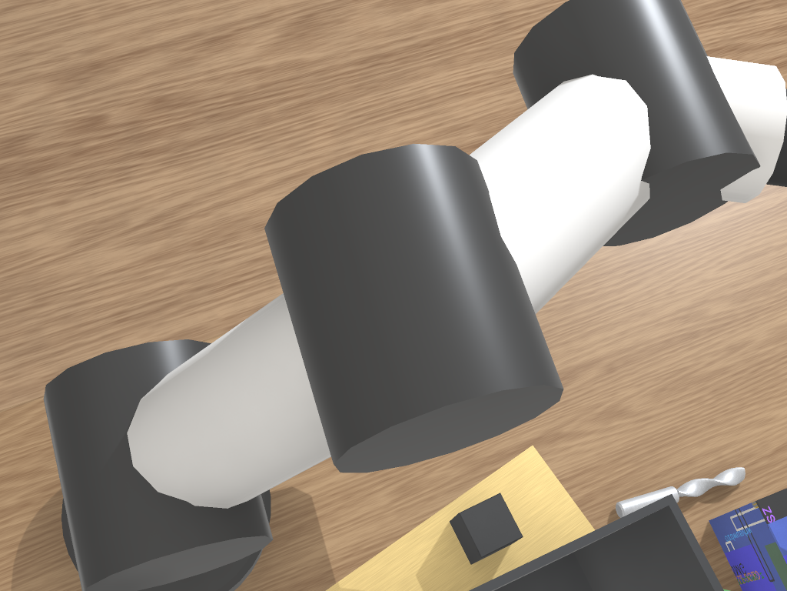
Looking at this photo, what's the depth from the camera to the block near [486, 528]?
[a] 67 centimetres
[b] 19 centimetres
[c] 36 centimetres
[a] 67 centimetres
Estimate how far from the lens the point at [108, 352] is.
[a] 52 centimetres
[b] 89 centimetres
[a] 52 centimetres
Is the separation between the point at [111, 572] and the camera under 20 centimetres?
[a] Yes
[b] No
[b] No
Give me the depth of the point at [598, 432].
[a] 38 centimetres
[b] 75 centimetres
[b] 75 centimetres
